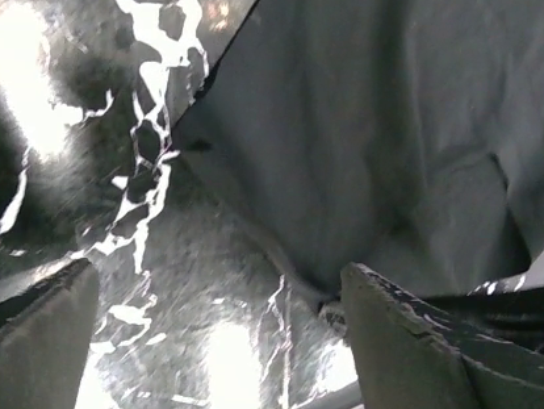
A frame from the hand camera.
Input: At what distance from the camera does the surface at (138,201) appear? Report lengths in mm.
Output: 162
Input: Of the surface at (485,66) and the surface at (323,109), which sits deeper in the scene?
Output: surface at (485,66)
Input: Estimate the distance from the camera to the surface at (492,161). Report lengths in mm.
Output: 264
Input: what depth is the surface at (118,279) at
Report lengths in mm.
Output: 166
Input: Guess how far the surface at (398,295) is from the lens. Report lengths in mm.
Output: 119
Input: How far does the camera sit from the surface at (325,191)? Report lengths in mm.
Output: 206
